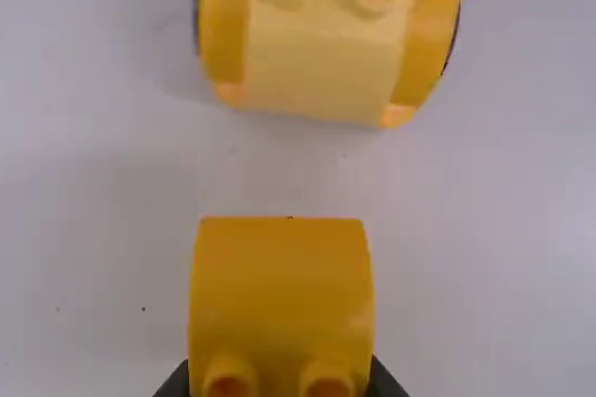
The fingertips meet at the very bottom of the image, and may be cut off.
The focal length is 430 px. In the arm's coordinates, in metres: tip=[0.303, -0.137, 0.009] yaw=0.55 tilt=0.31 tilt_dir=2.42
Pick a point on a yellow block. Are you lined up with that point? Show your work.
Yellow block: pixel (280, 295)
Spot straight below the gripper: (279, 378)
Offset right in the image: about 0.002 m
Offset up in the image: about 0.026 m
Image right, in the arm's axes = (cos(yaw), sin(yaw)) = (cos(0.55), sin(0.55)) = (0.853, 0.523)
Image up, in the arm's axes = (-sin(yaw), cos(yaw)) = (-0.523, 0.853)
Move = offset right * image right + offset up * image up = 0.002 * (0.853, 0.523) + 0.026 * (-0.523, 0.853) = (-0.012, 0.023) m
Target = tip + move = (0.303, -0.137) + (-0.012, 0.023) = (0.291, -0.114) m
Length of the move = sqrt((-0.012)^2 + 0.023^2) = 0.026 m
Lined up (within 0.02 m)? 0.026 >= 0.02, so no
